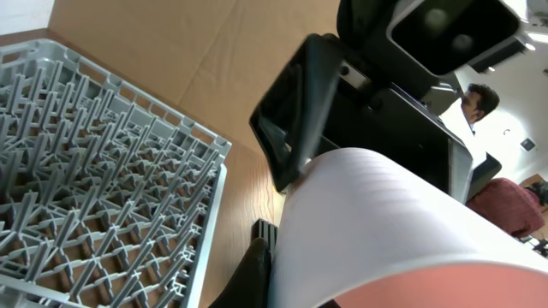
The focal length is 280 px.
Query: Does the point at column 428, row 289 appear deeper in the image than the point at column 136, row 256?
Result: no
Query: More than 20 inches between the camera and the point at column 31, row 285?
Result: no
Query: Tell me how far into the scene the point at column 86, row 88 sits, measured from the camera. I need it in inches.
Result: 24.5
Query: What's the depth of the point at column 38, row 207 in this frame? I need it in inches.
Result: 16.3
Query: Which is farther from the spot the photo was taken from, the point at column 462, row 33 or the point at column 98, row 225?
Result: point at column 98, row 225
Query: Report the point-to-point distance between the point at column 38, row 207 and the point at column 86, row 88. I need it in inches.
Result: 12.5
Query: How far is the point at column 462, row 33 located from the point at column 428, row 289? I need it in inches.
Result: 4.9
